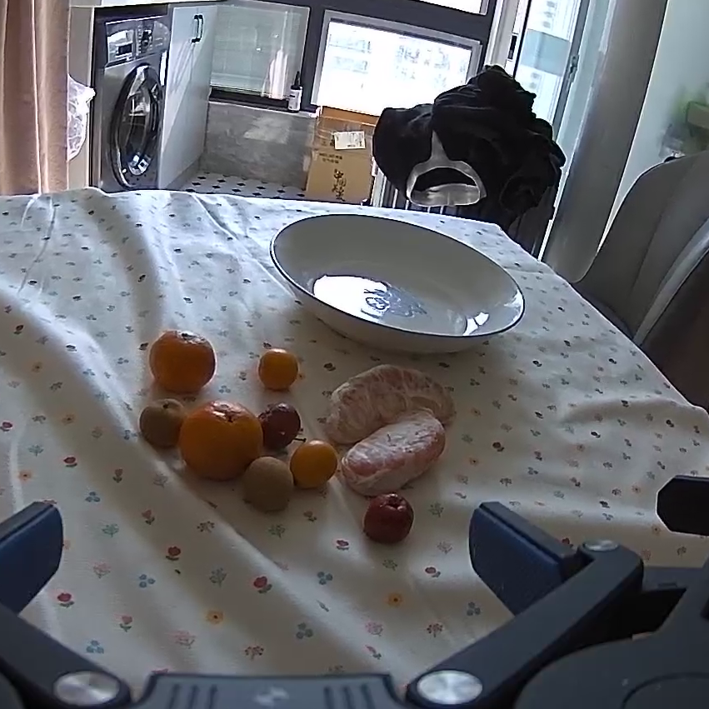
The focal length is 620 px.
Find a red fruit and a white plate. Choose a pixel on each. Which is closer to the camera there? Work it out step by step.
Red fruit: at (389, 516), depth ≈ 29.1 cm
White plate: at (393, 283), depth ≈ 52.6 cm
Depths: 29.1 < 52.6
Closer to the camera: red fruit
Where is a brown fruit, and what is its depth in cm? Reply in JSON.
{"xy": [162, 419], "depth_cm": 32.2}
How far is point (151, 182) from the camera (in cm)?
222.7
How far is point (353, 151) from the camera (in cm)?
253.6
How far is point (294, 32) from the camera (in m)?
2.67
